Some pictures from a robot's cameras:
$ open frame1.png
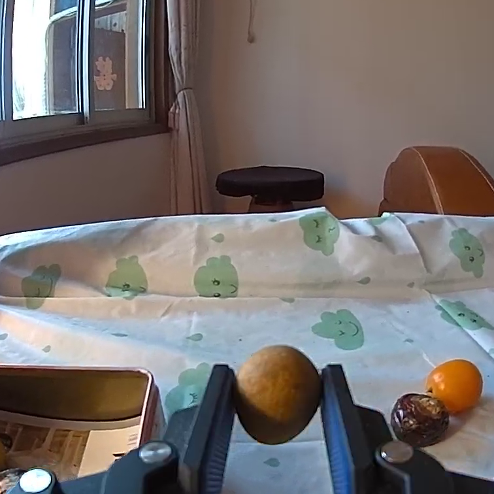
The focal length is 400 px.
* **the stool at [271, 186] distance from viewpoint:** 79.5 inches
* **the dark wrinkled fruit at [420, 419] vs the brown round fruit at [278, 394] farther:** the dark wrinkled fruit
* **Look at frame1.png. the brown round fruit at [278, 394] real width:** 0.9 inches
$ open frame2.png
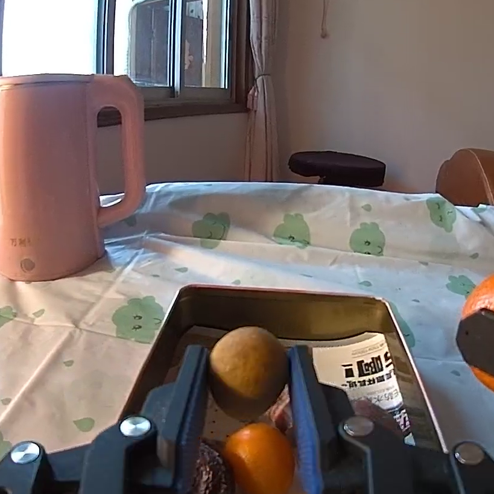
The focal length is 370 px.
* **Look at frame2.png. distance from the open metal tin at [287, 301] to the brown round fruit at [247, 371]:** 6.3 inches
